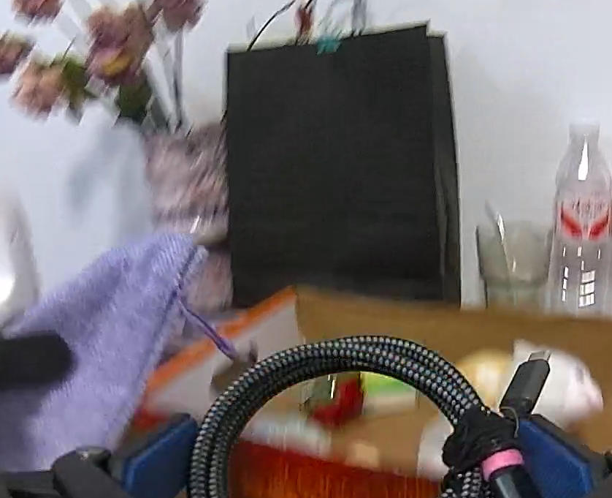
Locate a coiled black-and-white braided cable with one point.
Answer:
[240, 409]

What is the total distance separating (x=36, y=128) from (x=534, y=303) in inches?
37.23

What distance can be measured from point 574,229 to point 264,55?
0.39 m

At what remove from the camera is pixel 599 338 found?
0.40 m

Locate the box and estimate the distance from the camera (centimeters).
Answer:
(467, 322), 45.3 centimeters

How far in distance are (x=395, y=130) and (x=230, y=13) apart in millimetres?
339

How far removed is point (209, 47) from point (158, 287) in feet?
1.98

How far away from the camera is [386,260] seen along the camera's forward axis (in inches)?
22.14

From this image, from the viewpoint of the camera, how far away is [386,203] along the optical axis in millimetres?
548

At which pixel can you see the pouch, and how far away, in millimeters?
(116, 307), 217 millimeters

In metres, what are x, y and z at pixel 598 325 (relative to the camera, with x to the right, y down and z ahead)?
(0.241, 0.061, 0.400)

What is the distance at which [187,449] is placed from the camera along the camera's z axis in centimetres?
12.8

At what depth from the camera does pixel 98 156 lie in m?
0.91

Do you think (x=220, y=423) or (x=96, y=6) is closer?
(x=220, y=423)

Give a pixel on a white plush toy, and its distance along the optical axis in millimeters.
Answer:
[569, 380], 292 millimeters

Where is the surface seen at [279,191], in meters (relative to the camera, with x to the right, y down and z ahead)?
(-0.030, -0.064, 0.604)

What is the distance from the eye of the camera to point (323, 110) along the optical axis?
0.57 m

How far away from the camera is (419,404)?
43.2 cm

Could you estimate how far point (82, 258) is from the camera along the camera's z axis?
989 mm

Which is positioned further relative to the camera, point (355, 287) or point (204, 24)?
point (204, 24)

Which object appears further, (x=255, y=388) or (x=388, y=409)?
(x=388, y=409)
